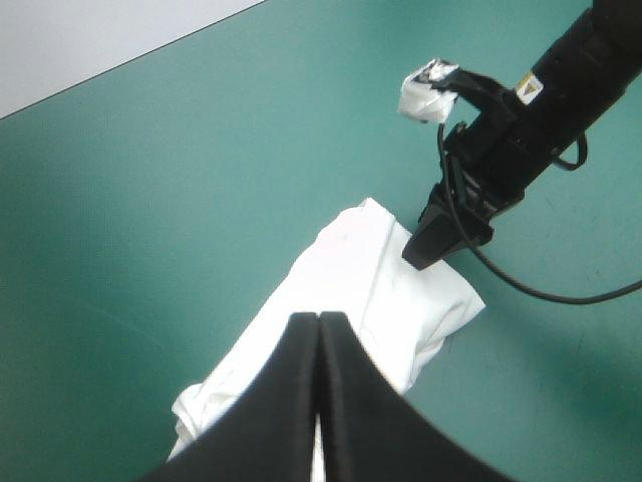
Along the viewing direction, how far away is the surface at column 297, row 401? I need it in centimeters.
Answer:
7.9 cm
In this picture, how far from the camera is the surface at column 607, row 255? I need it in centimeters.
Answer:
48.2 cm
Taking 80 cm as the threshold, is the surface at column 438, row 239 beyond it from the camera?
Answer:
no
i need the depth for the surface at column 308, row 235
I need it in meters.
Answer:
0.487 m
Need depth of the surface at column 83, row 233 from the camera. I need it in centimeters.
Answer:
48.6 cm
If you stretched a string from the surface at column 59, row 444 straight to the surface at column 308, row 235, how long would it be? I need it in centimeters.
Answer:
27.2 cm
